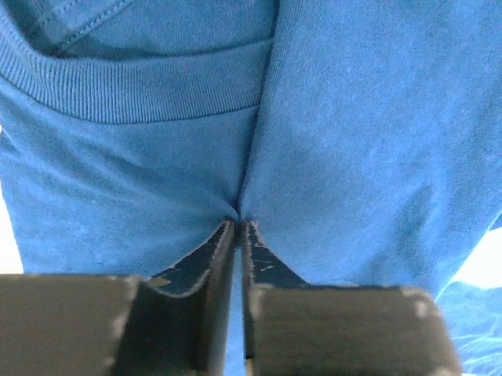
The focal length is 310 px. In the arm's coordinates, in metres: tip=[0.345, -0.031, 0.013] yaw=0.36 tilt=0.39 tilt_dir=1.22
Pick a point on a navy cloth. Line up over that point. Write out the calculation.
Navy cloth: at (337, 124)
Where the gripper would land: (237, 224)
Offset right in the picture: about 0.043 m
Offset up in the picture: about 0.049 m
Picture right, in the arm's axes = (cos(yaw), sin(yaw)) = (cos(0.36), sin(0.36)) = (0.936, 0.352)
Picture up, in the arm's axes = (-sin(yaw), cos(yaw)) = (-0.352, 0.936)
Move = offset right * picture right + offset up * picture up = 0.043 * (0.936, 0.352) + 0.049 * (-0.352, 0.936) = (0.023, 0.061) m
Goal = tip + move = (0.345, -0.031) + (0.023, 0.061) = (0.368, 0.030) m
Length of the move = sqrt(0.023^2 + 0.061^2) = 0.065 m
Already lined up (within 0.02 m)? 0.065 >= 0.02, so no
